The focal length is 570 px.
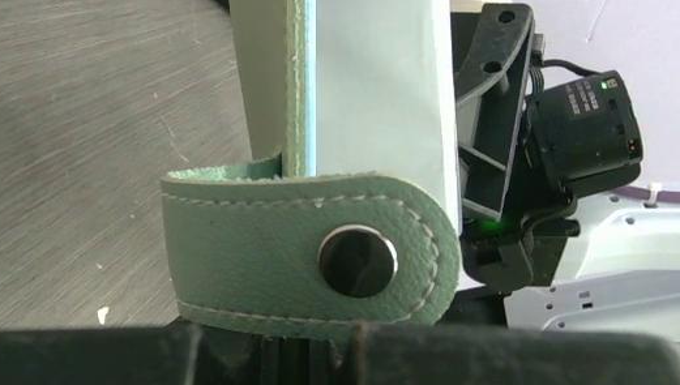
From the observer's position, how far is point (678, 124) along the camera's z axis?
0.709 meters

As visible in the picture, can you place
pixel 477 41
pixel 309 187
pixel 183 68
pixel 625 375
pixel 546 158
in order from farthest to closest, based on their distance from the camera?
pixel 183 68 → pixel 546 158 → pixel 477 41 → pixel 309 187 → pixel 625 375

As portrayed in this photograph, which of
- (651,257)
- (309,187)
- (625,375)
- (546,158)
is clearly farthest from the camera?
(651,257)

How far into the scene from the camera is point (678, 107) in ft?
2.304

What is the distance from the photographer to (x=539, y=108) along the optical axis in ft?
1.090

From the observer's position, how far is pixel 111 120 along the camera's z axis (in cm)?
35.9

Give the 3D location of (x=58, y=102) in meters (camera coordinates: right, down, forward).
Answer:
(-0.169, -0.054, 0.323)

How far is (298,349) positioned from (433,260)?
27 mm

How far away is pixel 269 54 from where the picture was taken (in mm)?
102

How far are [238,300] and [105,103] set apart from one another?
1.037ft

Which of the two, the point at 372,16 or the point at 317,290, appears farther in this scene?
the point at 372,16

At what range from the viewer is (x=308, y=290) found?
0.079 meters

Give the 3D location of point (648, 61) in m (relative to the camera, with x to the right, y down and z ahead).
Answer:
(0.368, -0.157, 0.689)

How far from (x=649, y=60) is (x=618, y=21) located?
0.201 feet

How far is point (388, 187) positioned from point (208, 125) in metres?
0.401

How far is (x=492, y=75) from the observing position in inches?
9.40

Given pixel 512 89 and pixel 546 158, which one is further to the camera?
pixel 546 158

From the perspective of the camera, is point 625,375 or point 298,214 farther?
point 298,214

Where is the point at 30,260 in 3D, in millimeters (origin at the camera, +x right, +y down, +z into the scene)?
(-158, 35, 278)

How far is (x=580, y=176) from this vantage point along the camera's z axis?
1.117ft

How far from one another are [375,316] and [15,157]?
0.277m

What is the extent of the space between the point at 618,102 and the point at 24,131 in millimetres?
329

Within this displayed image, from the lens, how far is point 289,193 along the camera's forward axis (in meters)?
0.078
